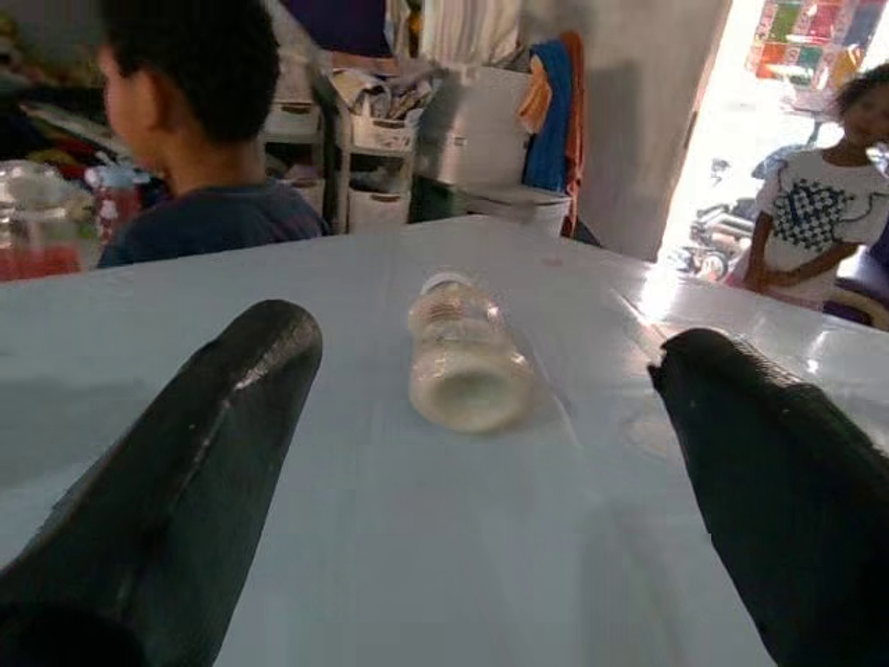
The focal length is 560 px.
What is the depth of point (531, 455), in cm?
25.1
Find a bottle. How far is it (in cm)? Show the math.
Location: (470, 375)
Edge pixels: (415, 354), (519, 352)
Span in pixels = √((519 - 415)² + (354 - 352)²) = 104 px
Physical span ≈ 5.6 cm
Distance from the camera = focal length × physical span / span in pixels = 560 × 5.6 / 104 = 30.2 cm
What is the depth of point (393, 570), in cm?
18.1
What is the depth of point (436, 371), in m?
0.273
